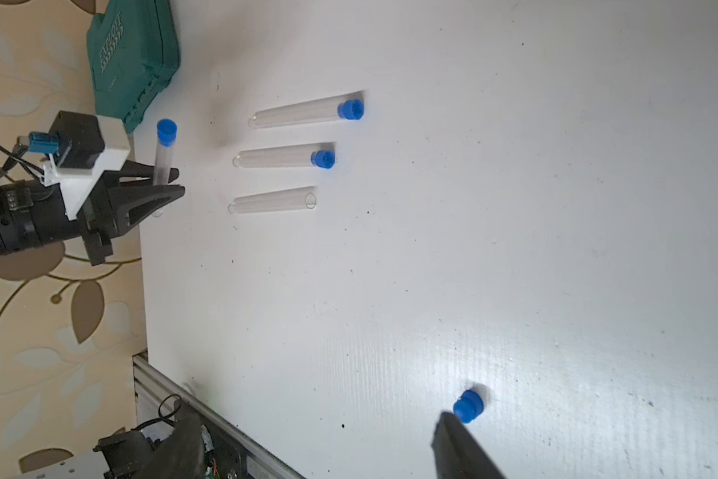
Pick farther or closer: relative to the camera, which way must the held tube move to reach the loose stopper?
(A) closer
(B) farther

A

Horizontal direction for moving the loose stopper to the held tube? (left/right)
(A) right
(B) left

B

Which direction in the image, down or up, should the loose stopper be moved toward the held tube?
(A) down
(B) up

B

